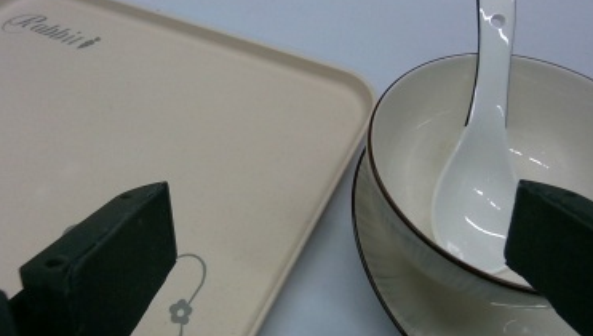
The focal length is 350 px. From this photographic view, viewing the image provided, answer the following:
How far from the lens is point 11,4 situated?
0.34 meters

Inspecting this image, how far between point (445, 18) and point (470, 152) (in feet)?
0.60

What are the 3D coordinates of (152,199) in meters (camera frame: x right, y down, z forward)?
(-0.033, 0.007, 0.081)

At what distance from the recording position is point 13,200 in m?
0.22

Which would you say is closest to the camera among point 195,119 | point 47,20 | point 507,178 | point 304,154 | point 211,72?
point 507,178

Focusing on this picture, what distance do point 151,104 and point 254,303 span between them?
163 mm

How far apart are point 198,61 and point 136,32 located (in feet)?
0.24

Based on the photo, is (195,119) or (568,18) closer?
(195,119)

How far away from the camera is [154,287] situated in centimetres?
8.1

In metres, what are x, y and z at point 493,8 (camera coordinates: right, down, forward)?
(0.093, -0.075, 0.160)

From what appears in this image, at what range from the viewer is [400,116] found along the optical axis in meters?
0.16

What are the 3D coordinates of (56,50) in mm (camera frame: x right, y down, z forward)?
(-201, -99, 298)

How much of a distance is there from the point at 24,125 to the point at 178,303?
182 millimetres

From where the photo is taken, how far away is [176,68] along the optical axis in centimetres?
27.6

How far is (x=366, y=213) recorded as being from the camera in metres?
0.17

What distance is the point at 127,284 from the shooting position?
0.07m

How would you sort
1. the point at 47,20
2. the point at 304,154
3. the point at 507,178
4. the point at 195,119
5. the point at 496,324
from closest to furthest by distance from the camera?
the point at 496,324, the point at 507,178, the point at 304,154, the point at 195,119, the point at 47,20

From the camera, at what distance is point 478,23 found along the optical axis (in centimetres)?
15.9

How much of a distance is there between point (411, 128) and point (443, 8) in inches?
7.81

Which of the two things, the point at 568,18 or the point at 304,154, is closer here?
the point at 304,154

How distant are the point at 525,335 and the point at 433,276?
55 mm

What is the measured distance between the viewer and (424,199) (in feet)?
0.54

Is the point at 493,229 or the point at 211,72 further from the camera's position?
the point at 211,72
